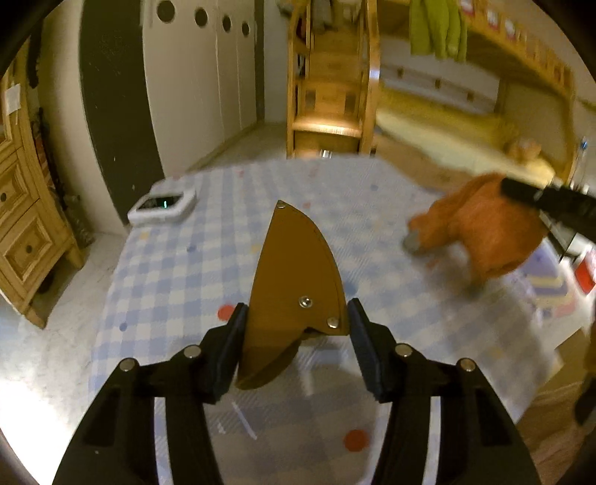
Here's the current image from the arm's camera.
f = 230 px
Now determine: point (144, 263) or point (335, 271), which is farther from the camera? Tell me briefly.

Point (144, 263) is the farther one.

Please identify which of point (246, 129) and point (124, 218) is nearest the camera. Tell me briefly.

It's point (124, 218).

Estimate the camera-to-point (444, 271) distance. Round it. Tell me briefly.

I'd estimate 20 cm.

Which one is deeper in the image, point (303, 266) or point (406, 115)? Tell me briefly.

Point (406, 115) sits farther back.

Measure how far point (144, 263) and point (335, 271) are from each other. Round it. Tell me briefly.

Just about 19 cm.

